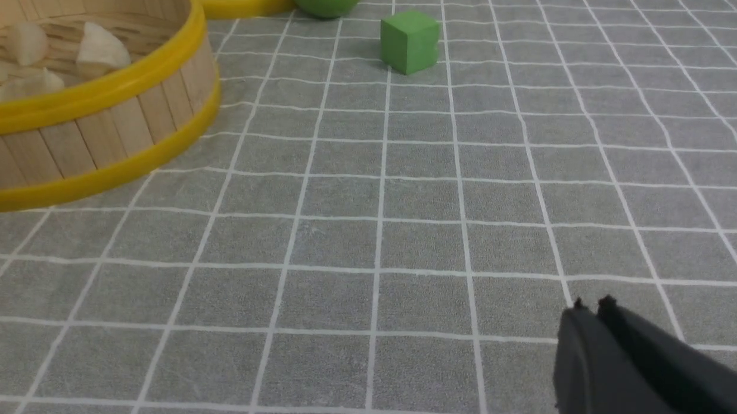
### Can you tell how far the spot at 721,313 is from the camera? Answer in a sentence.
Measured from the camera, the spot at 721,313 is 0.263 m away.

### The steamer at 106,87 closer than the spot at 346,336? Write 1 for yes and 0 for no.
0

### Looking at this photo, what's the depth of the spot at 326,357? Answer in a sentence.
The spot at 326,357 sits 0.245 m from the camera.

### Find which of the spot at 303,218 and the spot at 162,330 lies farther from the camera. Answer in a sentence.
Ranking the spot at 303,218 and the spot at 162,330 by depth, the farther comes out as the spot at 303,218.

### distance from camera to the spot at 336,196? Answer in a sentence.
The distance between the lens and the spot at 336,196 is 0.332 m.

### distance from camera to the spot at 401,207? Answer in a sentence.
The camera sees the spot at 401,207 at a depth of 0.323 m.

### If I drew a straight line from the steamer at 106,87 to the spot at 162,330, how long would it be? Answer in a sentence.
A straight line from the steamer at 106,87 to the spot at 162,330 would be 0.144 m long.

